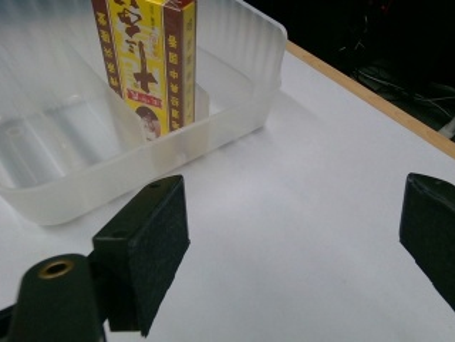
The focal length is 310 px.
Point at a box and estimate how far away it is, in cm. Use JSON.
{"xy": [145, 27], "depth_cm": 18.6}
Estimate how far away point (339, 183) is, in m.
0.284
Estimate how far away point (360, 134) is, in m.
0.337
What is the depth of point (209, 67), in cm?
27.6
